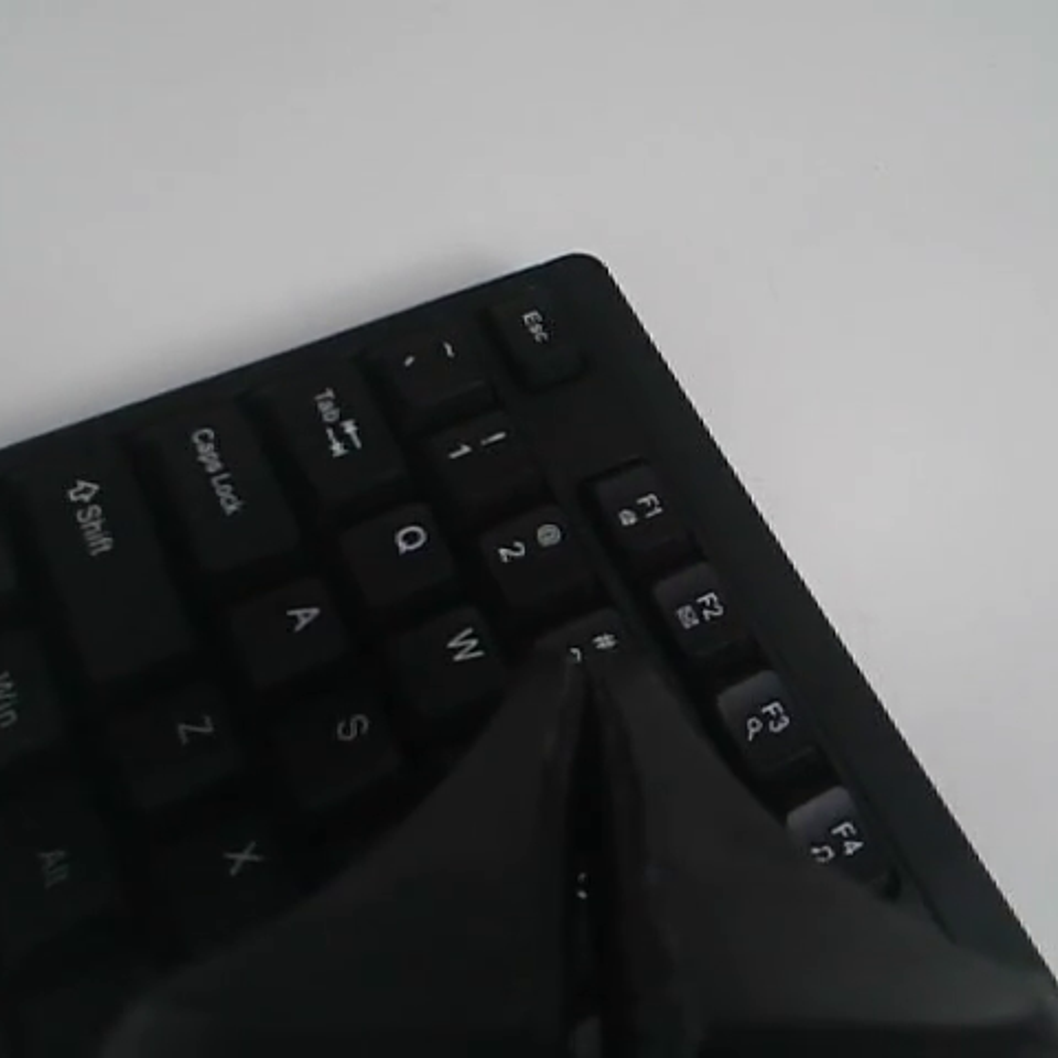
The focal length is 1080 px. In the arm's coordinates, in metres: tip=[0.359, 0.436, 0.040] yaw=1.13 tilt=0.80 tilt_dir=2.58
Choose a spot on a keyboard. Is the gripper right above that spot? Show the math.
Keyboard: at (192, 633)
Spot straight below the gripper: (529, 846)
Error right in the image ≈ -0.052 m
Error up in the image ≈ 0.025 m
Image right, in the arm's axes = (cos(yaw), sin(yaw)) = (cos(1.13), sin(1.13)) = (0.427, 0.904)
Image up, in the arm's axes = (-sin(yaw), cos(yaw)) = (-0.904, 0.427)
Move = error right × image right + error up × image up = -0.052 × (0.427, 0.904) + 0.025 × (-0.904, 0.427) = (-0.045, -0.036) m
Goal = tip + move = (0.359, 0.436) + (-0.045, -0.036) = (0.314, 0.400) m
Distance to move = √((-0.045)² + (-0.036)²) = 0.058 m
Lined up (within 0.02 m)? 0.058 ≥ 0.02, so no
